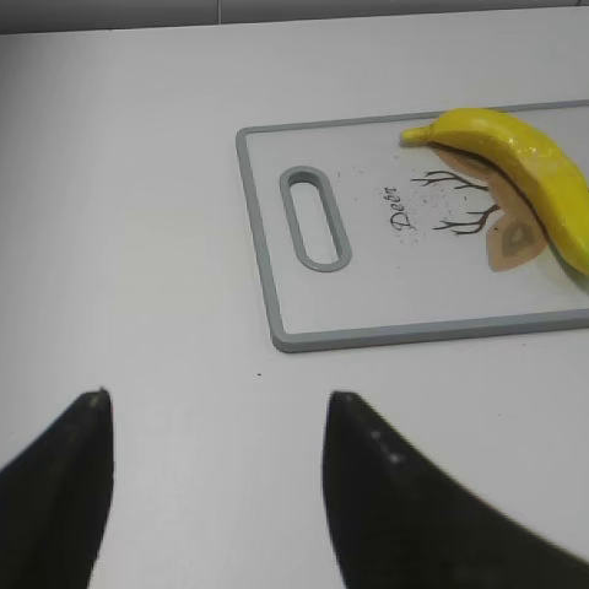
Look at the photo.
- In the left-right direction, how far is the banana at (554, 184) from the fingers in centimetres? Round it. Reply in plain English.
- Compared with the fingertips, the banana at (554, 184) sits off to the side by 24 cm right.
- How far back from the lens is the banana at (554, 184) in centimetres? Round it. Reply in plain English.
- The banana at (554, 184) appears at a camera distance of 43 cm.
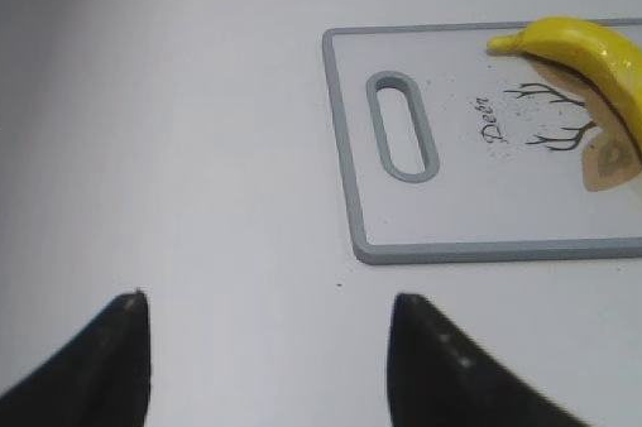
- In the left-right direction, how far is the banana at (623, 72) from the fingers in centimetres? Round it. Reply in plain English.
- Compared with the fingertips, the banana at (623, 72) sits off to the side by 26 cm right.
- How far back from the lens is the banana at (623, 72) in centimetres? Round it. Reply in plain English.
- The banana at (623, 72) appears at a camera distance of 44 cm.
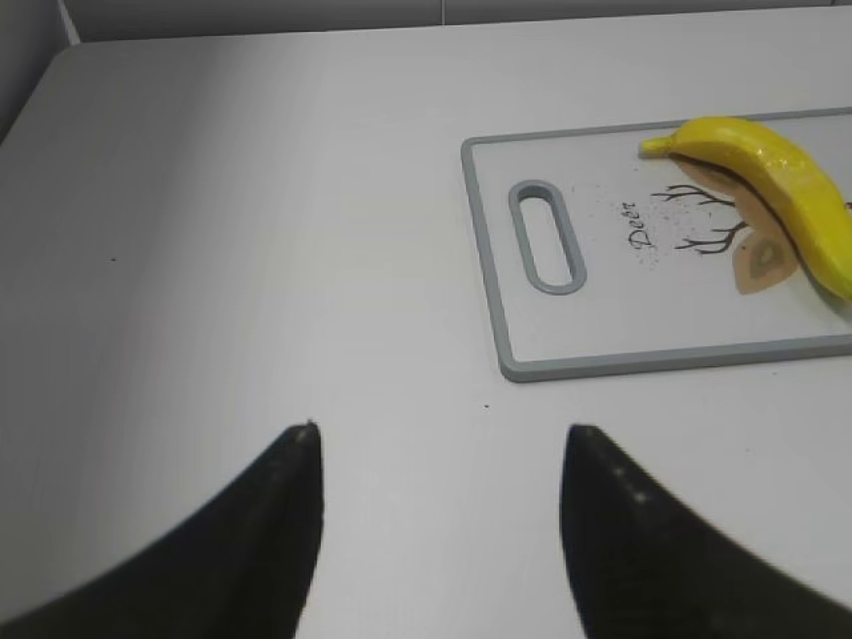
- In the left-right direction, how far is the banana at (803, 196) from the fingers in centimetres? Round it. Reply in plain English.
- Compared with the fingertips, the banana at (803, 196) sits off to the side by 24 cm right.
- How far back from the lens is the banana at (803, 196) in centimetres? Round it. Reply in plain English.
- The banana at (803, 196) appears at a camera distance of 43 cm.
